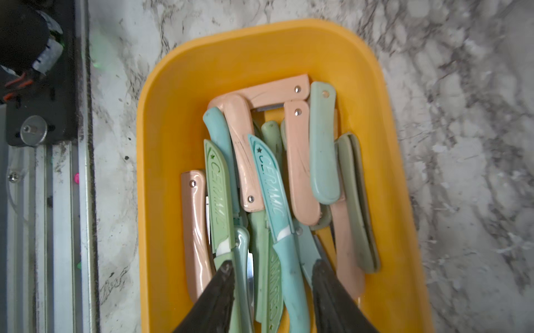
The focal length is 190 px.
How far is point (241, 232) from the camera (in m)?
0.149
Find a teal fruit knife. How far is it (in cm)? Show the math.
Location: (275, 200)
Opposite edges: (271, 235), (293, 230)
Apparent size = sqrt((293 - 271)^2 + (235 - 230)^2) = 23 px
Actual size: about 1.8 cm
Depth = focal length * actual size / apparent size = 190 * 1.8 / 23 = 14.9 cm
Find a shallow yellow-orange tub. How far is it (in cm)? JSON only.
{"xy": [219, 64], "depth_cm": 14.6}
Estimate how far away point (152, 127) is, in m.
0.132
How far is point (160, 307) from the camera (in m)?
0.119
